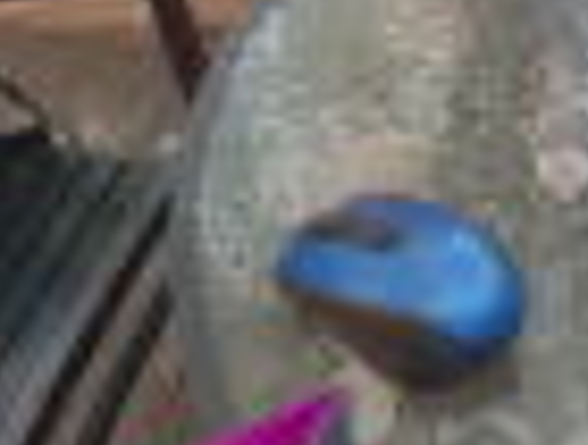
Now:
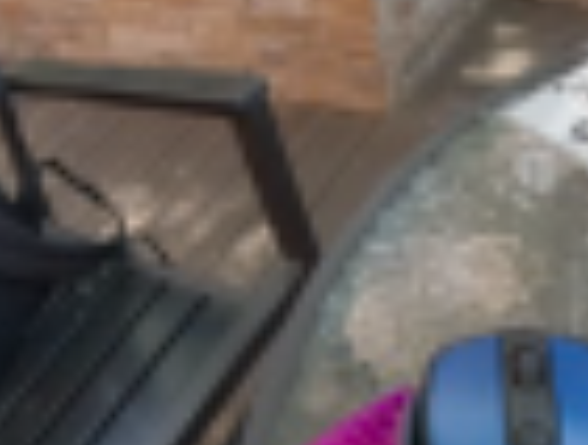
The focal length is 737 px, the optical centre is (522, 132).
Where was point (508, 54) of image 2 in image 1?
out of view
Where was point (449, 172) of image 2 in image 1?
out of view
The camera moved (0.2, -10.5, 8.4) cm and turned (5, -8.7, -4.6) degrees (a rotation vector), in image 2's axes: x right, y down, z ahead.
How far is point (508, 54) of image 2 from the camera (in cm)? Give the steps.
In image 1: out of view, so can't triangulate
Estimated depth ≈ 202.2 cm
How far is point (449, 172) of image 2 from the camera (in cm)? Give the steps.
In image 1: out of view, so can't triangulate
Estimated depth ≈ 41.9 cm
